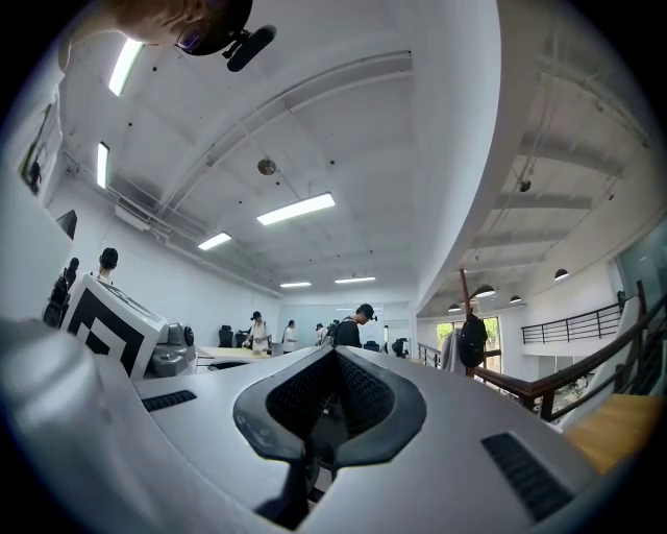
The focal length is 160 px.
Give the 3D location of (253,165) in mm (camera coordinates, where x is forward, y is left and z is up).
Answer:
(2130, 1314, 1682)

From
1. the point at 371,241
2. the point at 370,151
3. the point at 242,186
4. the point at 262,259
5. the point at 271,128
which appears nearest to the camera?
the point at 271,128

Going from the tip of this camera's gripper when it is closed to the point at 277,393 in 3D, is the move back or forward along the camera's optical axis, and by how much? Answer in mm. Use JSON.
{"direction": "back", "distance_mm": 48}

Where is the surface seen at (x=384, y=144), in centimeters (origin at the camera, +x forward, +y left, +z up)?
(181.7, -70.1, 174.1)

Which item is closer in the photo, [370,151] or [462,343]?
[462,343]

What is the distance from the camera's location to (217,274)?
422.0 cm

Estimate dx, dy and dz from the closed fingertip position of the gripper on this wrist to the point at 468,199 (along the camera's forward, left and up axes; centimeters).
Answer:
(85.6, -107.3, 59.7)

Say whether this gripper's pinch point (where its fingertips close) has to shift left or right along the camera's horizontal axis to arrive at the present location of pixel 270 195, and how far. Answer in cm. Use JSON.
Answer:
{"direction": "left", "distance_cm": 123.2}

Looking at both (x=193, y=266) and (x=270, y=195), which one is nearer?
(x=270, y=195)

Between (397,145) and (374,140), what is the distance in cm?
34.5

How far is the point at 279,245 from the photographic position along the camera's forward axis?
14.504 ft

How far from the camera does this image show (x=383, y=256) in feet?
15.522

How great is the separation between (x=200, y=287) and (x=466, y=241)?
5709 mm

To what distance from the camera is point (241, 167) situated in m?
2.138

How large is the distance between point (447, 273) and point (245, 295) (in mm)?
5705

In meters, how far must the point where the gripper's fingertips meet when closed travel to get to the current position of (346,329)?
1.765

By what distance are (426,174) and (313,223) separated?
8.088 feet

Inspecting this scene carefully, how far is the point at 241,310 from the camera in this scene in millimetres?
4747

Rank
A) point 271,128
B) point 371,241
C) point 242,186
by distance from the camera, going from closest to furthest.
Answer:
point 271,128 → point 242,186 → point 371,241

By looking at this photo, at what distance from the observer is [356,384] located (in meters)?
0.078

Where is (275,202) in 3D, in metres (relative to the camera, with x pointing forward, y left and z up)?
(2.949, 1.192, 1.330)

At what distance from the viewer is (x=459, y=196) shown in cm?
111.2

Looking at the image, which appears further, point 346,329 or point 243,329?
point 243,329

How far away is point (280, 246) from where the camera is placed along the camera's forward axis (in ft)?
14.702

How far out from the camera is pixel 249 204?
2.968 m

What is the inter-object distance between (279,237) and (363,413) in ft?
14.229

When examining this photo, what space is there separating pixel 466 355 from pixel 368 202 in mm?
2866
